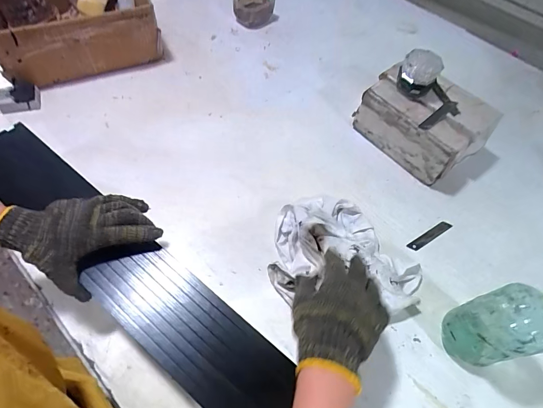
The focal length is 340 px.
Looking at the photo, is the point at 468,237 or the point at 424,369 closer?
the point at 424,369

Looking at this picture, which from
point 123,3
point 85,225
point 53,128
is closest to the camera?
point 85,225

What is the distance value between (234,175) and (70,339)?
1.216 ft

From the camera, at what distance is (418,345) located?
507 millimetres

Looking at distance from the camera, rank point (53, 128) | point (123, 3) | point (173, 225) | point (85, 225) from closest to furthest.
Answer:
point (85, 225) → point (173, 225) → point (53, 128) → point (123, 3)

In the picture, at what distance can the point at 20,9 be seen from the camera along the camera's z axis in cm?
65.5

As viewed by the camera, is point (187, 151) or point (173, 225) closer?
point (173, 225)

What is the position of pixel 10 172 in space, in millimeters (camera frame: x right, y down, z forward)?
(-387, -47, 503)

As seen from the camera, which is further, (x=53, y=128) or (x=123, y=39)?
(x=123, y=39)

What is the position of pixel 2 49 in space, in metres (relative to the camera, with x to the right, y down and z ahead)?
(-0.504, -0.290, 0.635)

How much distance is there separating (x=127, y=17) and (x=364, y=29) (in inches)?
23.68

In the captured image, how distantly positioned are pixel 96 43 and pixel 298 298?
671 mm

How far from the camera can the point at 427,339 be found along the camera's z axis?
51.2 cm

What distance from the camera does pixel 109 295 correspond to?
41.8 cm

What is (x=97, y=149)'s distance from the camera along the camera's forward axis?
25.84 inches

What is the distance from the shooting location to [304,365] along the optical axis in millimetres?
307

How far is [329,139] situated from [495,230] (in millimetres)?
347

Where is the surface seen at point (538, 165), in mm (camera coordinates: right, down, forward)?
(549, -79, 697)

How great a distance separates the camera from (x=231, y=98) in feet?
2.443

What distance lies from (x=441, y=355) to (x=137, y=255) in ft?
1.503

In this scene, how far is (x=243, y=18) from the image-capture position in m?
0.893

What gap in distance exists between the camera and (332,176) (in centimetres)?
64.8

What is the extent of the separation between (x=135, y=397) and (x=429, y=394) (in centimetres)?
40.1
